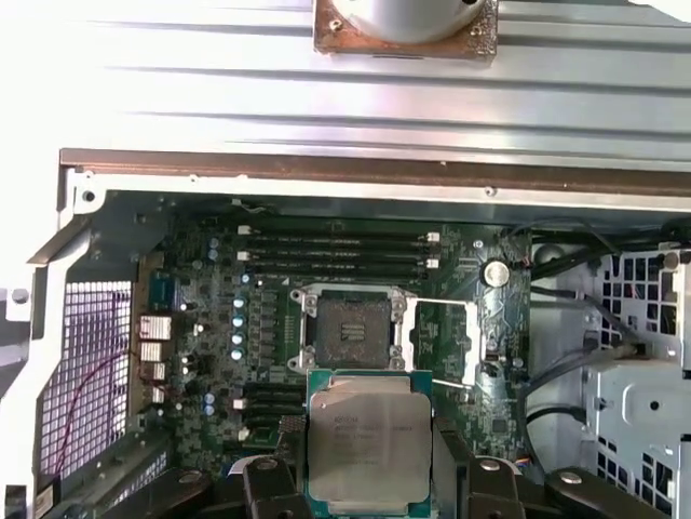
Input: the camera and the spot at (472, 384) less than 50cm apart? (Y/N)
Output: Y
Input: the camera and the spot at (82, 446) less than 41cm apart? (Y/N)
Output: Y
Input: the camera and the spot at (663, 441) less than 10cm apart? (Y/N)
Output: N
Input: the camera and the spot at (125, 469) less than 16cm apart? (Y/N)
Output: N
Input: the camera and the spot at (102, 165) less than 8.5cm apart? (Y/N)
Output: N
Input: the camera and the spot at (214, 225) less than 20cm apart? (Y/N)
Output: N
